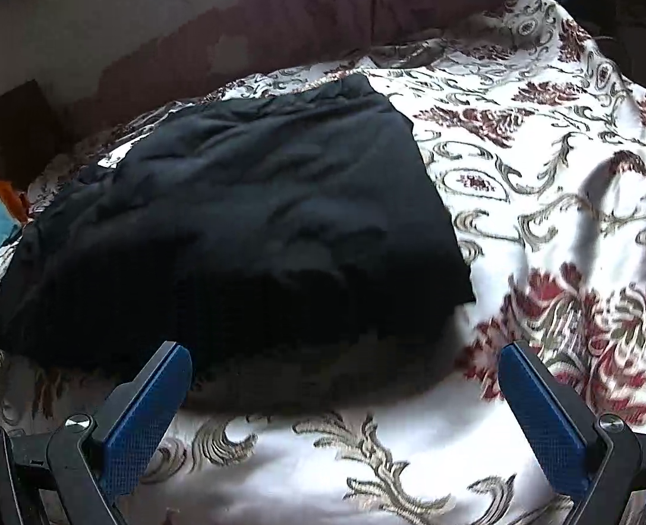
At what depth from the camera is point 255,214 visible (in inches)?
9.99

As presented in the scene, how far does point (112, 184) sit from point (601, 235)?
480 millimetres

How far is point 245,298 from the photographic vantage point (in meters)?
0.236

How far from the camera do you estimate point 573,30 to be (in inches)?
24.89

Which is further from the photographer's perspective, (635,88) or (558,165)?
(635,88)

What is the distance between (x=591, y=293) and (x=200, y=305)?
1.024 feet

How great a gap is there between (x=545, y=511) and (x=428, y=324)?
140 millimetres

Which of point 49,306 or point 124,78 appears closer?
point 49,306

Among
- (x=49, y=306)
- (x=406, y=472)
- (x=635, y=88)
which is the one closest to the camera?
(x=406, y=472)

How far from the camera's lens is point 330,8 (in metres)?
1.080

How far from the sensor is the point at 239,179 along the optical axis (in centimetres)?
28.2

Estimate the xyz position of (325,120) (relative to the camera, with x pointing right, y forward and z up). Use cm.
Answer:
(0.2, 32.2, 13.2)

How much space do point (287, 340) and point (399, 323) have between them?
75mm

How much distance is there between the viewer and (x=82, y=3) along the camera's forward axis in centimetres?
104.8

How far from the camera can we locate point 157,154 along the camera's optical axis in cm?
32.7

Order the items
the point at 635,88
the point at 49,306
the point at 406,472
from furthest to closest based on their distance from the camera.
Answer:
the point at 635,88
the point at 49,306
the point at 406,472

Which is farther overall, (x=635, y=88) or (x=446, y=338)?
(x=635, y=88)

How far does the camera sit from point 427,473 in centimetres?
15.9

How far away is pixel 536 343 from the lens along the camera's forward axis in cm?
20.3

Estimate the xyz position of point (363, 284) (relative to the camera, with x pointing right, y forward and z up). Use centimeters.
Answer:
(2.5, 22.3, -1.4)

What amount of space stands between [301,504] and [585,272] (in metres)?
0.286

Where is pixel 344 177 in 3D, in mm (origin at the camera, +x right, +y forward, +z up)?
(16, 266, 63)

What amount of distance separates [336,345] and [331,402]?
1.67 inches
